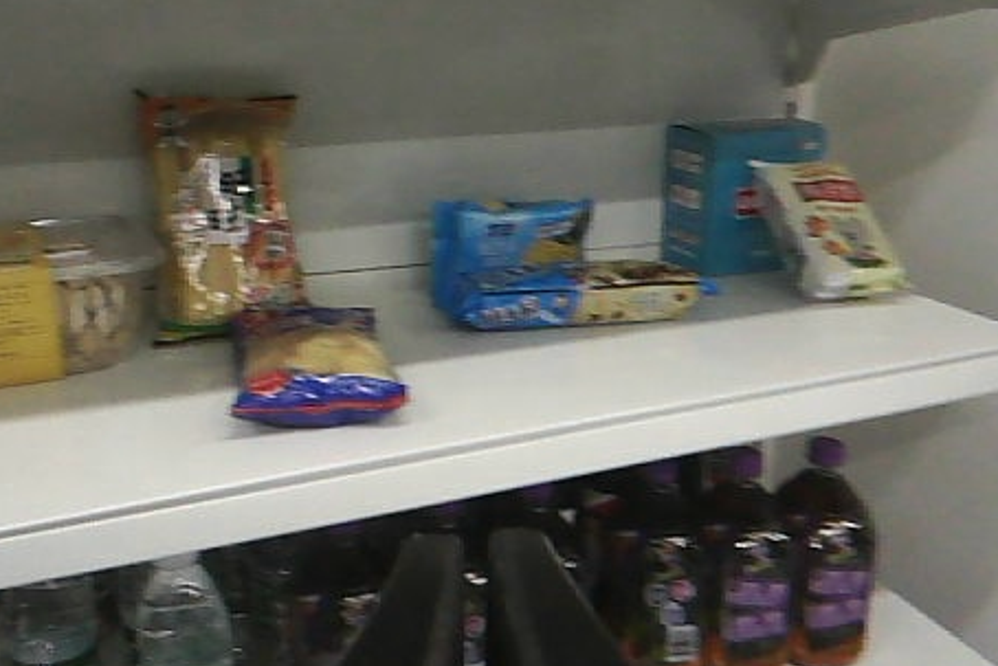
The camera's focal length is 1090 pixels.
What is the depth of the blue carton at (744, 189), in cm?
109.0
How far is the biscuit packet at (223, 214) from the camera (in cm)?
90.2
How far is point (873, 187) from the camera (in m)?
1.163
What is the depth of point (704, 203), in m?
1.088
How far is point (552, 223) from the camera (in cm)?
100.2
